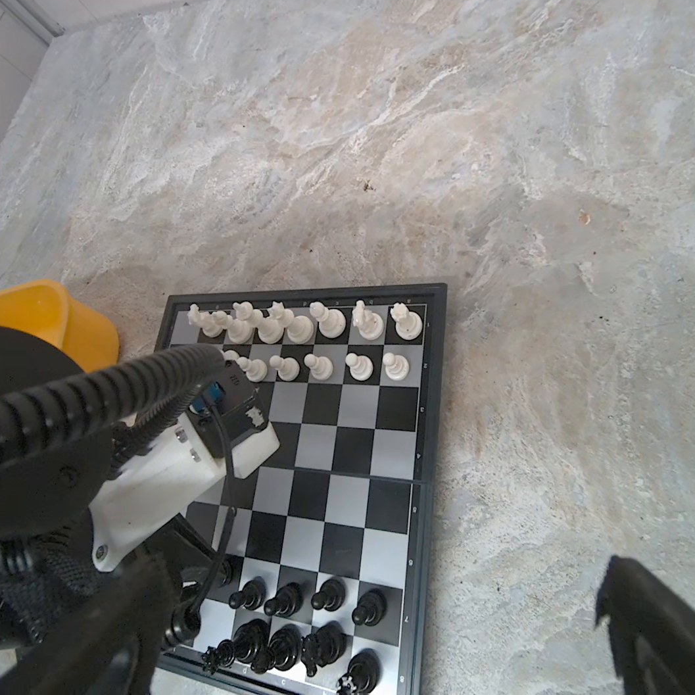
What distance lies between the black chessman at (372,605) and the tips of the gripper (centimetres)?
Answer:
18.6 centimetres
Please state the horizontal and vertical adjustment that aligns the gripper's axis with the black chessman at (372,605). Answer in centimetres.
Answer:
left: 0.3 centimetres and down: 15.8 centimetres
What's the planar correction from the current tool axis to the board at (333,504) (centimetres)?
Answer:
left: 2.9 centimetres and down: 13.4 centimetres
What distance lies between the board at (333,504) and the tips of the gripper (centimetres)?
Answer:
20.1 centimetres
